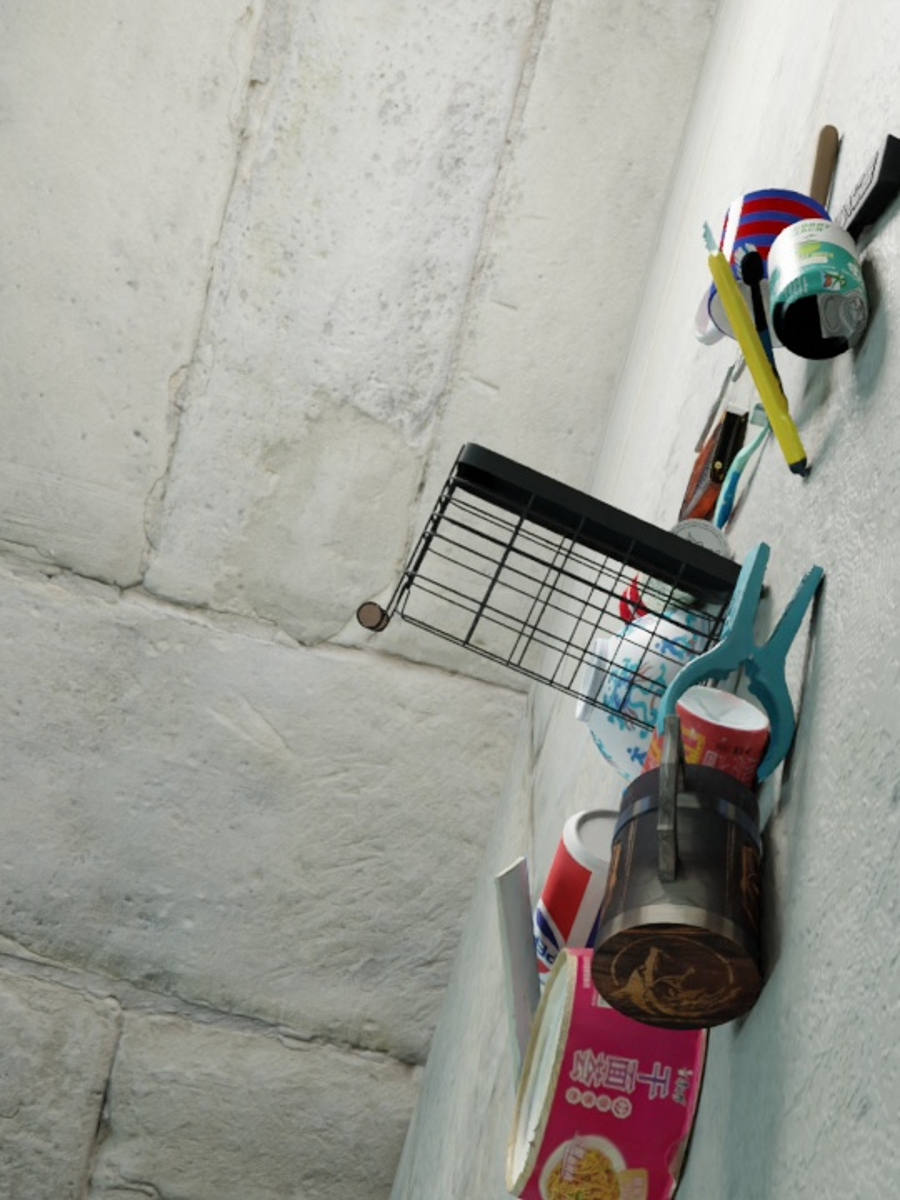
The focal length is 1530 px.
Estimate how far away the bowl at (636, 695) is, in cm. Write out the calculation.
Opposite edges: (668, 618), (600, 755)
Real size ≈ 11.6 cm
Size in the image = √((668 - 600)² + (755 - 618)²) = 153 px
Depth = focal length · real size / size in the image = 1530 · 11.6 / 153 = 116.0 cm
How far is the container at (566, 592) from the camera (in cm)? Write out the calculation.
Opposite edges: (427, 516), (709, 645)
Real size ≈ 20.5 cm
Size in the image = √((709 - 427)² + (645 - 516)²) = 310 px
Depth = focal length · real size / size in the image = 1530 · 20.5 / 310 = 101.2 cm
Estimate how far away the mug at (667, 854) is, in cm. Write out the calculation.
Opposite edges: (669, 716), (669, 1029)
Real size ≈ 15.3 cm
Size in the image = 1029 - 716 = 313 px
Depth = focal length · real size / size in the image = 1530 · 15.3 / 313 = 74.8 cm
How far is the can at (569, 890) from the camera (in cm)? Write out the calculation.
Opposite edges: (591, 809), (546, 972)
Real size ≈ 12.3 cm
Size in the image = √((591 - 546)² + (972 - 809)²) = 169 px
Depth = focal length · real size / size in the image = 1530 · 12.3 / 169 = 111.4 cm
